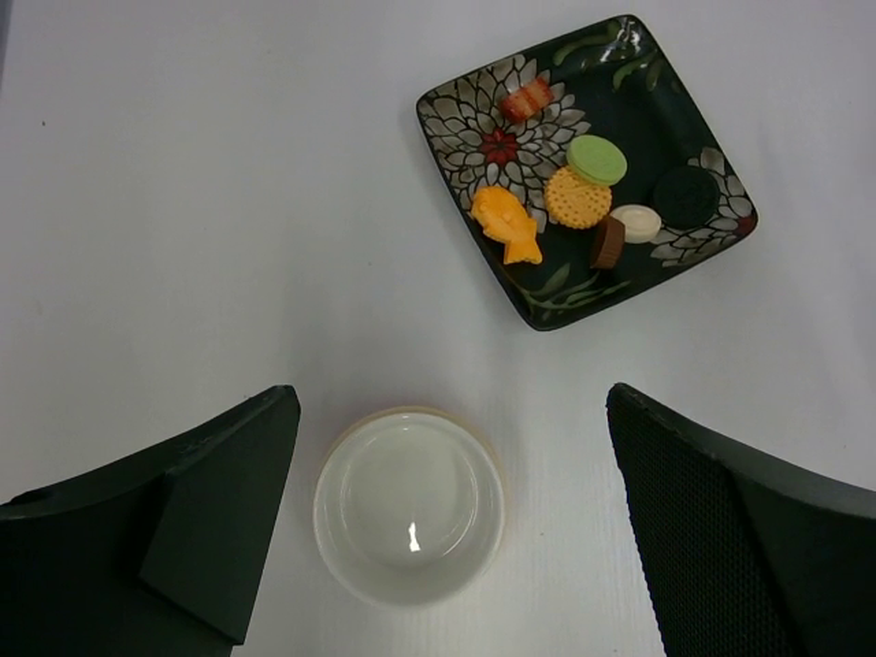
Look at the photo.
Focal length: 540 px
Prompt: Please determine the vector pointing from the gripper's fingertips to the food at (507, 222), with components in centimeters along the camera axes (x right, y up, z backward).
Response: [4.1, 9.1, -20.9]

